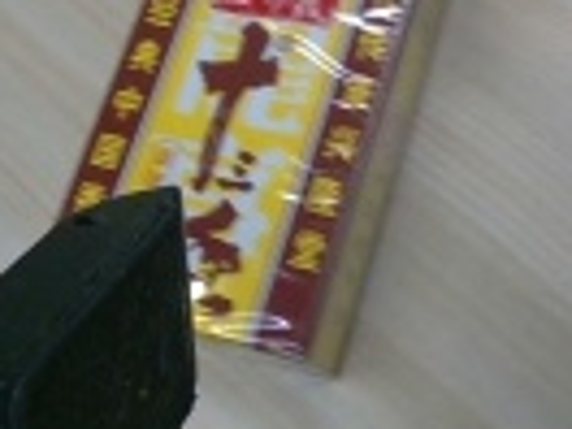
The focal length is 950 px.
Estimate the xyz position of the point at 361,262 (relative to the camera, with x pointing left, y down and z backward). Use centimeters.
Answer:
(-1.6, 0.9, -18.9)

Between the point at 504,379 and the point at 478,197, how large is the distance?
0.038 m

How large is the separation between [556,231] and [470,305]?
0.076 ft

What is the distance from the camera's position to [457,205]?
196mm

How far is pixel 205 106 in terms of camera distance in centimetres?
19.5

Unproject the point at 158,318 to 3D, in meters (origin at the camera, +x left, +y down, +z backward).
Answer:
(0.011, 0.010, -0.092)

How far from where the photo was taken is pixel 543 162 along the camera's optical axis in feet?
0.630

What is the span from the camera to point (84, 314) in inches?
3.05

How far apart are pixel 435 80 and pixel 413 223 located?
3.3cm

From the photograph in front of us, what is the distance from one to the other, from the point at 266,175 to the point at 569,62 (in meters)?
0.070

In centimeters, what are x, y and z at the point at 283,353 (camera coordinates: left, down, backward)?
(0.0, 2.5, -17.4)

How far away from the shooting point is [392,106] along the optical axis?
189 millimetres

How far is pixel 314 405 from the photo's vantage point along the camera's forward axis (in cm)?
19.3

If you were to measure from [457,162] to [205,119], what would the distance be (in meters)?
0.053

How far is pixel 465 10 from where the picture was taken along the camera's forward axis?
20.9 cm

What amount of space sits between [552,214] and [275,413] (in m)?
0.069

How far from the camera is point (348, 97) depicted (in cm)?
18.5

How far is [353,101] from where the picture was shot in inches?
7.26
